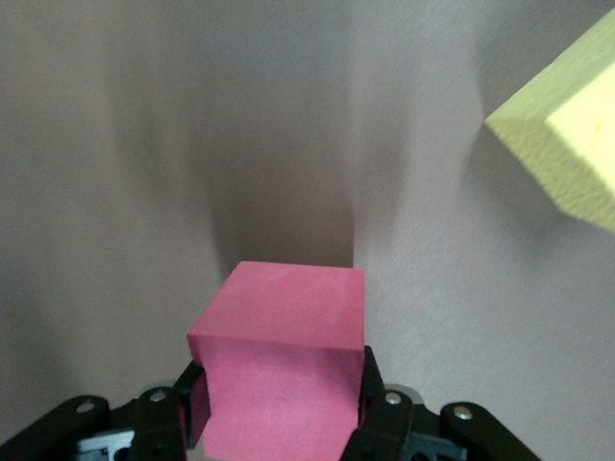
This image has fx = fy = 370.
Give me the range from the camera to point (54,280).
Options: 0.220 m | 0.335 m | 0.144 m
0.220 m
Depth-wise, which is further back, point (376,417) or point (355,261)?
Options: point (376,417) | point (355,261)
point (355,261)
Of the two, point (402,40) and point (237,319), which one is farther back?
Options: point (402,40) | point (237,319)
point (402,40)
Does point (231,269) appear closer to the camera than point (83,398) in this picture?
Options: No | Yes
No
What's the distance between point (54,280) and point (376,417)?
Options: 0.338 m | 0.209 m | 0.547 m
0.209 m
